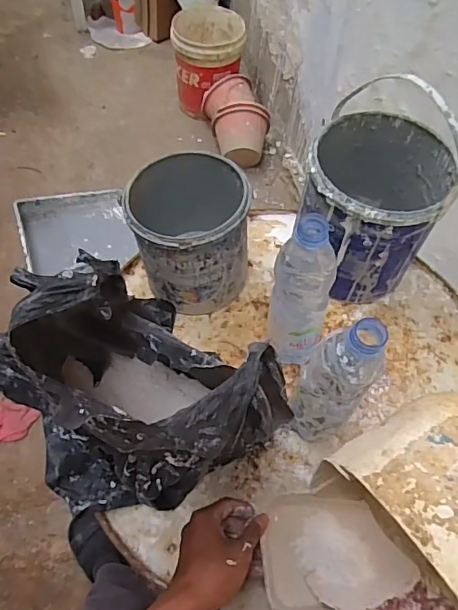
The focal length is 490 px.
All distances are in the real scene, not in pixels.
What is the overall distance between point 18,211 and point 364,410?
3.515ft

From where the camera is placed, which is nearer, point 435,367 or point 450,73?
point 435,367

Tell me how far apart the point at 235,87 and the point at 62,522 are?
190.0cm

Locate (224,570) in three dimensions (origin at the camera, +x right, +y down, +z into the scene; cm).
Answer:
(-0.4, 23.8, 44.3)

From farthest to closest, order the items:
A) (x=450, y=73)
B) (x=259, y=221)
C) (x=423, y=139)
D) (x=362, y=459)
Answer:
1. (x=450, y=73)
2. (x=259, y=221)
3. (x=423, y=139)
4. (x=362, y=459)

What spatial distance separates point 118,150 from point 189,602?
222.7 cm

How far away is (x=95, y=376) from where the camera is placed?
0.614m

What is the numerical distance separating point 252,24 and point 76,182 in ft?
3.875

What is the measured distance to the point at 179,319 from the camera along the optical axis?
2.305 ft

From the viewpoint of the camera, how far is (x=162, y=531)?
1.819ft

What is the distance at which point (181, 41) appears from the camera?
2186 millimetres

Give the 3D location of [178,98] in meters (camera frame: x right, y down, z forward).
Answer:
(-0.251, -1.037, 2.456)

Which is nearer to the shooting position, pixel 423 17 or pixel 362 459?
pixel 362 459

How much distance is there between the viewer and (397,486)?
0.357 meters

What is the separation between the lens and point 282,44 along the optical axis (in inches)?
81.81

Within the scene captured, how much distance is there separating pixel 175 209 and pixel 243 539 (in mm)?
402

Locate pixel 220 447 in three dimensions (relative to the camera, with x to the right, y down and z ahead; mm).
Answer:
(-7, 109, 377)

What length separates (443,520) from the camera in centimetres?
33.4

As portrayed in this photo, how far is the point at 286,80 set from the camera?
6.920ft

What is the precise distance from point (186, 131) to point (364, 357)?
84.48 inches

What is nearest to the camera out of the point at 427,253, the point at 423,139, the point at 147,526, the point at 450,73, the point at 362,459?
the point at 362,459

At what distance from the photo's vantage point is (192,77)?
2.263 m

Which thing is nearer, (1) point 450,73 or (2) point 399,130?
(2) point 399,130
